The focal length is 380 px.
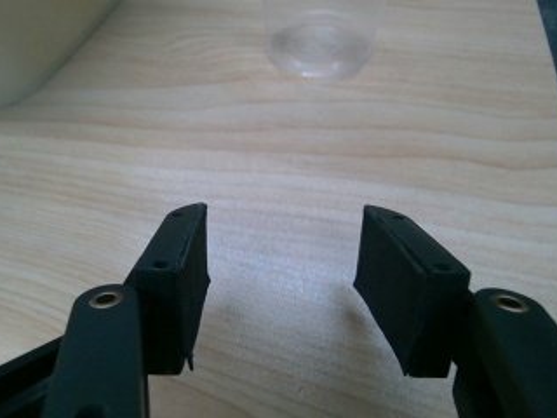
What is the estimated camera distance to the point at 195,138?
0.155 metres

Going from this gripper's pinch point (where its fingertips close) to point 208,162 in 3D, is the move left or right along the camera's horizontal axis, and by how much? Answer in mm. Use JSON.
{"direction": "left", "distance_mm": 29}

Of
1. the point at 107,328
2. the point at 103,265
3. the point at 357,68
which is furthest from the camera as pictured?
the point at 357,68

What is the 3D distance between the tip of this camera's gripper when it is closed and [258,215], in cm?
2.5

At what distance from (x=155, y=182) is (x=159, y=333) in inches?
3.29

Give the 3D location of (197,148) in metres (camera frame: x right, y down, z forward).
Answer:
(-0.033, -0.024, 0.152)

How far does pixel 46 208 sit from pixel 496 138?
0.177 metres

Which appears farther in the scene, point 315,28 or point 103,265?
point 315,28

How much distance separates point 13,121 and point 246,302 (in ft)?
0.446

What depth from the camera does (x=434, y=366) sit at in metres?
0.075

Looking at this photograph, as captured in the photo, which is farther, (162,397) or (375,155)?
(375,155)

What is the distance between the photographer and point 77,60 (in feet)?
0.603

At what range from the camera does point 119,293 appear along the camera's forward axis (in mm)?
66

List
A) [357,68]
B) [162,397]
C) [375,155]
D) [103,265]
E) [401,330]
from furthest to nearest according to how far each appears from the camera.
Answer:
1. [357,68]
2. [375,155]
3. [103,265]
4. [162,397]
5. [401,330]

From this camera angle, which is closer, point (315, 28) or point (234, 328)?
point (234, 328)

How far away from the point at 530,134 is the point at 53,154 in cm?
19.4

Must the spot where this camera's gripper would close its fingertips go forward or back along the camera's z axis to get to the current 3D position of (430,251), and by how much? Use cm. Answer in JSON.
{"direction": "back", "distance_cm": 3.7}

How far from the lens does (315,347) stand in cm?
11.1

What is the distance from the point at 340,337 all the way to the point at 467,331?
4.9cm

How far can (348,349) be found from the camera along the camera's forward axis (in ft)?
0.365

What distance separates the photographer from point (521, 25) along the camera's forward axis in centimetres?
19.7

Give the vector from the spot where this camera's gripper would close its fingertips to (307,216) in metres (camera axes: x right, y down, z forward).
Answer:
(0.009, -0.004, 0.022)

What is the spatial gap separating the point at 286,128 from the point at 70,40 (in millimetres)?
122

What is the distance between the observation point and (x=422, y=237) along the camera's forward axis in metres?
0.081

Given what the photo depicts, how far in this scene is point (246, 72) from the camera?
178 mm

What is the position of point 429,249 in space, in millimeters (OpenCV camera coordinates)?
(29, 8, 76)

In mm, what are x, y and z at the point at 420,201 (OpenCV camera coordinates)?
(50, -3, 139)
